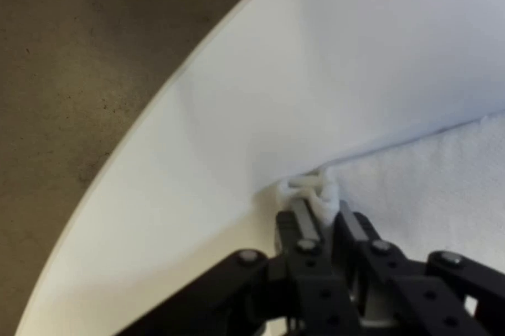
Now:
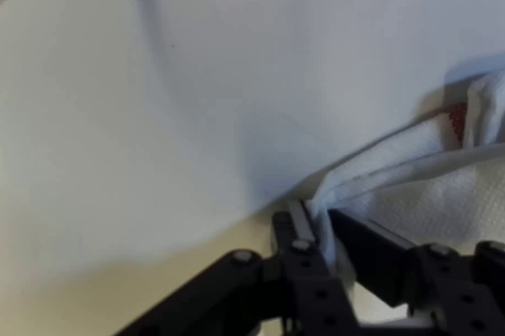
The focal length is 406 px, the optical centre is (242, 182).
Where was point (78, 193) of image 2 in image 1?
[409, 86]
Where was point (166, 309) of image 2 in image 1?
on the gripper
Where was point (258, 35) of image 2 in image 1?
out of view
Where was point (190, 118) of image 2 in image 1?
out of view
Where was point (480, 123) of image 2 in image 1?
out of view
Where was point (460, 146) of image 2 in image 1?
out of view
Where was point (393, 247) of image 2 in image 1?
on the gripper
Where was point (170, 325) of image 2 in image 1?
on the gripper
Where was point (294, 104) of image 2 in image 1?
out of view
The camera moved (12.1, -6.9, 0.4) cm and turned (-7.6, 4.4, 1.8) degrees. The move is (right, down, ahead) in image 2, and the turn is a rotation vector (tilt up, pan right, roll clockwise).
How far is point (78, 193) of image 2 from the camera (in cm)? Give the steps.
Match in image 1: (409, 86)
Lens distortion: small
With the camera's turn undone = (409, 86) rotated by (7.6, -4.4, -1.8) degrees = (376, 26)
Disparity in x = 376 − 78 = 298 px
Pixels from centre = 376 − 242 = 134 px
Depth = (focal length × move right − pixels from centre × move ahead) / disparity = (406 × 12.1 − 134 × 0.4) / 298 = (4912.6 − 53.6) / 298 = 4859 / 298 = 16.3 cm
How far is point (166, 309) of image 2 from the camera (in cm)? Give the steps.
Match in image 1: it moves with the camera, so can't triangulate
Depth ≈ 9.9 cm
